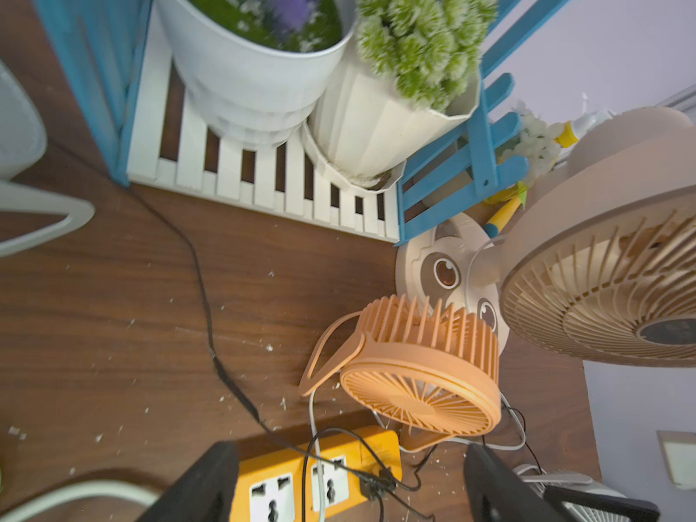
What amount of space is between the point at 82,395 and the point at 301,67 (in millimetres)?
252

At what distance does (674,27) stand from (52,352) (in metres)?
0.805

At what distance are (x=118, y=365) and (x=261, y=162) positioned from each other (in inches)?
7.52

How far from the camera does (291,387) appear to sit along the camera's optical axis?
0.263 m

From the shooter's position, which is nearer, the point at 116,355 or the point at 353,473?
the point at 116,355

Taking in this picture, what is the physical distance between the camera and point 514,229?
23.4 centimetres

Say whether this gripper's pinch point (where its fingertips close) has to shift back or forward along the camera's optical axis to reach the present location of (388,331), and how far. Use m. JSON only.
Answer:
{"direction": "forward", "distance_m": 0.126}

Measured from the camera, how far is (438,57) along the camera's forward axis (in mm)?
187

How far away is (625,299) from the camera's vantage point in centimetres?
20.5

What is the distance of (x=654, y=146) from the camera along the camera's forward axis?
0.167m

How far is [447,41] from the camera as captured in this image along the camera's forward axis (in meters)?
0.184

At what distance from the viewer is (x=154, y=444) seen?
210mm

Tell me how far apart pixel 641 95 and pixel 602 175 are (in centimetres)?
54.9

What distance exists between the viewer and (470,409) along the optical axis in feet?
0.662

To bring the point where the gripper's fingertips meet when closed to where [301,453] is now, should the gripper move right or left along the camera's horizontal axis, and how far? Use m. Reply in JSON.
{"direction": "left", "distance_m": 0.039}

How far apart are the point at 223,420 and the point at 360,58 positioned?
274mm

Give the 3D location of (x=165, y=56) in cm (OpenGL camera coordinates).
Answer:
(-15.7, 16.3, -26.1)

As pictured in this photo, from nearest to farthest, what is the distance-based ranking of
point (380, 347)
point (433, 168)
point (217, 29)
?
point (217, 29) < point (380, 347) < point (433, 168)

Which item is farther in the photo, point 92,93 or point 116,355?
point 116,355

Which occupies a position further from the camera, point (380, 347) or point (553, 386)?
point (553, 386)

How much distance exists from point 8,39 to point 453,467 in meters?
0.571

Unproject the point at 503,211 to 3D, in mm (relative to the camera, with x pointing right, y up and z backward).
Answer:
(237, 69, -450)

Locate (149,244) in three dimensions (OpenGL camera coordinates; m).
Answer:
(-0.160, 0.012, -0.237)

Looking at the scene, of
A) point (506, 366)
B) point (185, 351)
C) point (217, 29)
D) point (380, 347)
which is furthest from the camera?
point (506, 366)

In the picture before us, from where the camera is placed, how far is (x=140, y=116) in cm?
23.8

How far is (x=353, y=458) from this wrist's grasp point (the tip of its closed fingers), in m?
0.199

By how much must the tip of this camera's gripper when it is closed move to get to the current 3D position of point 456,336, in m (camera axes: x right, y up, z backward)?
(0.077, 0.005, -0.114)
